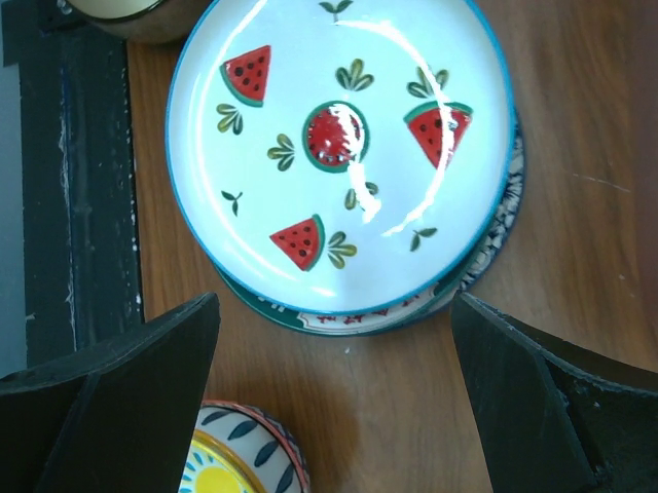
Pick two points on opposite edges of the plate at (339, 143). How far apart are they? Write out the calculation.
Real size ≈ 19.2 cm
Edge pixels: (168, 157), (509, 157)
Apparent size = 509 - 168 = 341 px
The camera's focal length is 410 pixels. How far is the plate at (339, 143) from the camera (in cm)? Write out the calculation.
Depth = focal length * real size / apparent size = 410 * 19.2 / 341 = 23.1 cm
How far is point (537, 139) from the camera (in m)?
0.259
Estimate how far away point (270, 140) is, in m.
0.235
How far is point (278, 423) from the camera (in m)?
0.245
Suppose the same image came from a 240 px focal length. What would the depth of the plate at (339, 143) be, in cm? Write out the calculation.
Depth = focal length * real size / apparent size = 240 * 19.2 / 341 = 13.5 cm
